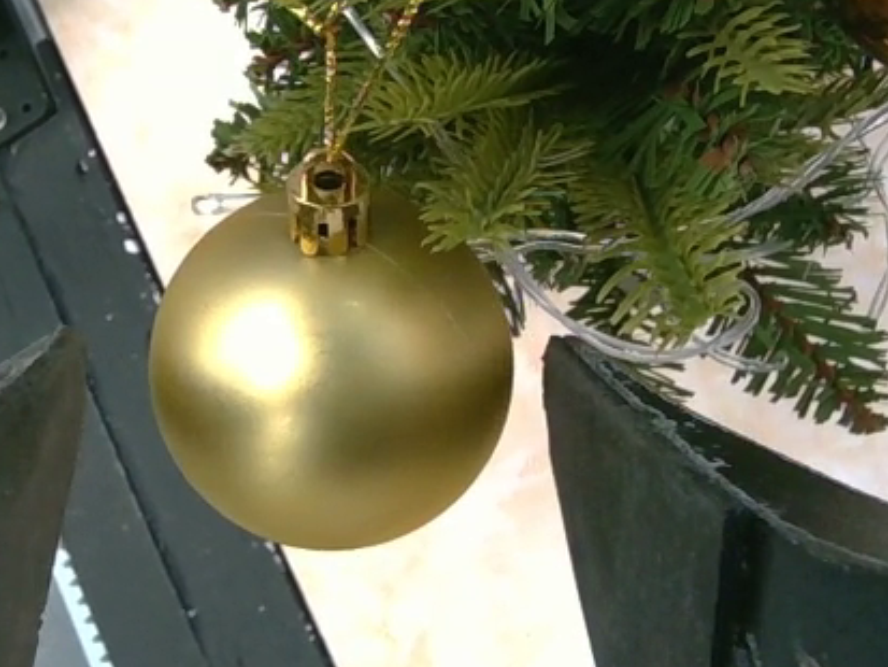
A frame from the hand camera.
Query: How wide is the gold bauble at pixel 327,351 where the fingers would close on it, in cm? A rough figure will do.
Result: I'd estimate 5 cm.
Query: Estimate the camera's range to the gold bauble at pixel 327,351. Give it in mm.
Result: 127 mm, roughly.
